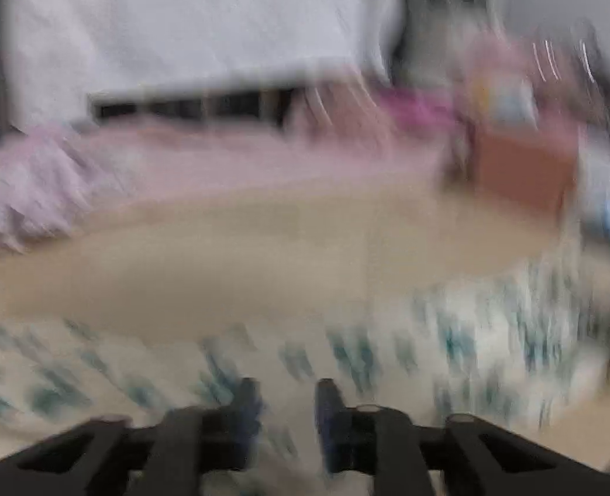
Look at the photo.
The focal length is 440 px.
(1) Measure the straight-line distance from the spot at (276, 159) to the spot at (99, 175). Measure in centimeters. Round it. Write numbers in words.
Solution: thirty-four centimetres
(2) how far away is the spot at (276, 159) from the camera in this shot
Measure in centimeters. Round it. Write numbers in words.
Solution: seventy-six centimetres
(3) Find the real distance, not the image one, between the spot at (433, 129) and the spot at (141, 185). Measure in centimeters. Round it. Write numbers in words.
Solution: fifty-nine centimetres
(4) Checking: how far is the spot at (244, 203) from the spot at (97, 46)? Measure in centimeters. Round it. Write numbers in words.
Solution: forty-one centimetres
